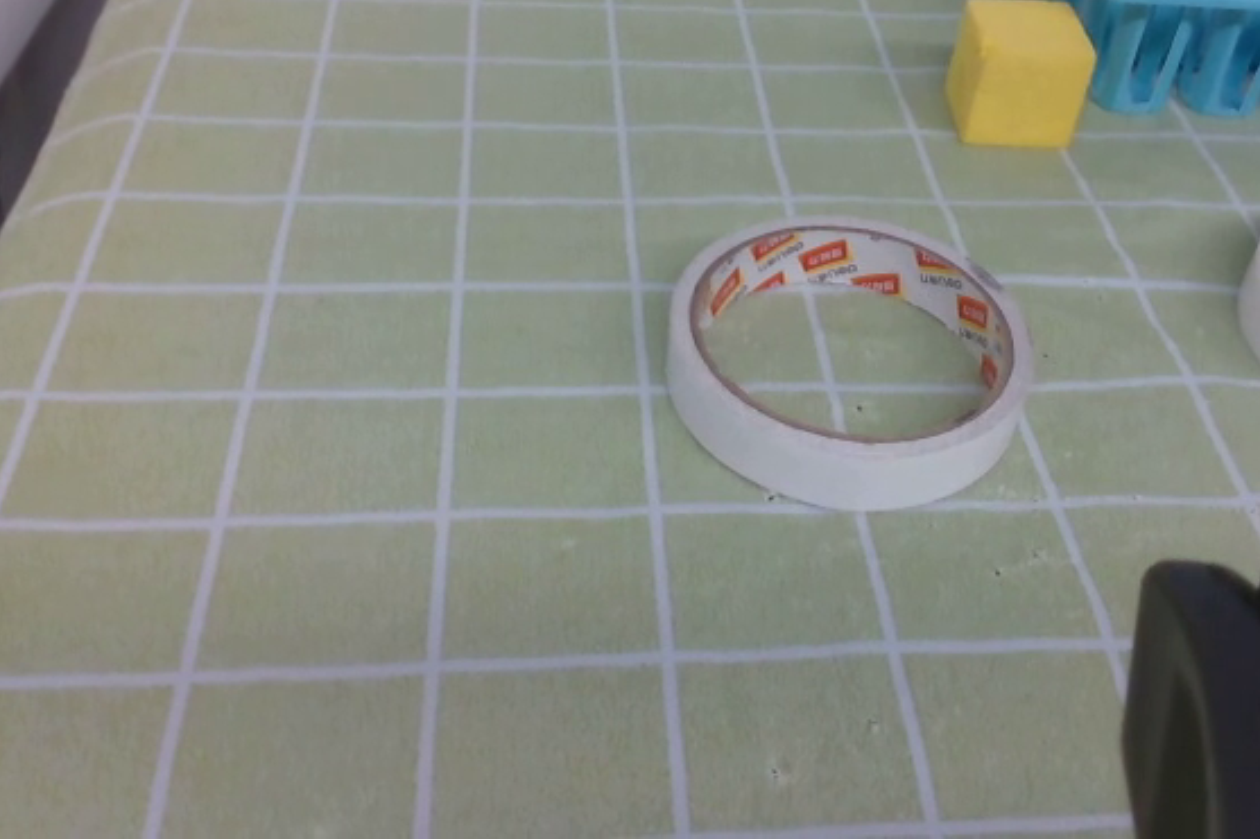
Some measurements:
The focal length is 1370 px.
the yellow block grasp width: 5.0 centimetres
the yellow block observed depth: 47.8 centimetres
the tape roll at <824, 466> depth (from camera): 34.5 centimetres
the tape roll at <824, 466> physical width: 9.6 centimetres
